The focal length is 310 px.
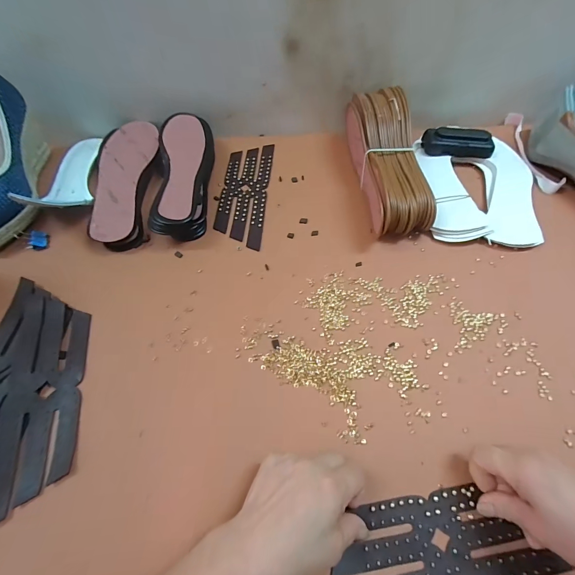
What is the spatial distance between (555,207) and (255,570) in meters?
0.592

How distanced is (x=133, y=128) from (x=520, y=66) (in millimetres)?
644

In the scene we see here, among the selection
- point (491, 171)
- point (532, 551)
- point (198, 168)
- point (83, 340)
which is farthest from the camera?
point (491, 171)

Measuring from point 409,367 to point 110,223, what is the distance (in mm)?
399

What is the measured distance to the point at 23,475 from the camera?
0.283 m

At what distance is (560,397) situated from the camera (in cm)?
32.7

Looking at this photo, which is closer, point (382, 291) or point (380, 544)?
point (380, 544)

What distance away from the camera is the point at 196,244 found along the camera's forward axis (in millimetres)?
422

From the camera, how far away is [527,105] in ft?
1.810

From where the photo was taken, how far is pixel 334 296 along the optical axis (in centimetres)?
38.6

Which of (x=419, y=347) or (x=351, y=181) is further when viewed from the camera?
(x=351, y=181)

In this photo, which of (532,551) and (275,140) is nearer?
(532,551)

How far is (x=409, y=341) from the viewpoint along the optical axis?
14.20 inches

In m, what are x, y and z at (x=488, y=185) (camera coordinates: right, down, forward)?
(0.308, -0.156, 0.478)

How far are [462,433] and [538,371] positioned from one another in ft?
0.388

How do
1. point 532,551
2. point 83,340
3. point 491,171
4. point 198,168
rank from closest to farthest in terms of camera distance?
point 532,551 < point 83,340 < point 198,168 < point 491,171

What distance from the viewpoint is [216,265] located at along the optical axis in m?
0.405

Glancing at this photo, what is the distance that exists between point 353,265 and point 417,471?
0.776 feet

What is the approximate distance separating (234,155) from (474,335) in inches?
17.05

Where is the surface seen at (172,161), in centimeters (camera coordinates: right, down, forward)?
(-15.7, -17.3, 42.8)

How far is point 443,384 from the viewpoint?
0.335m

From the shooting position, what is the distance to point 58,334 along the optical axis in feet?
1.127

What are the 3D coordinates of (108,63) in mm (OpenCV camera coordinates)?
(-293, -366, 511)
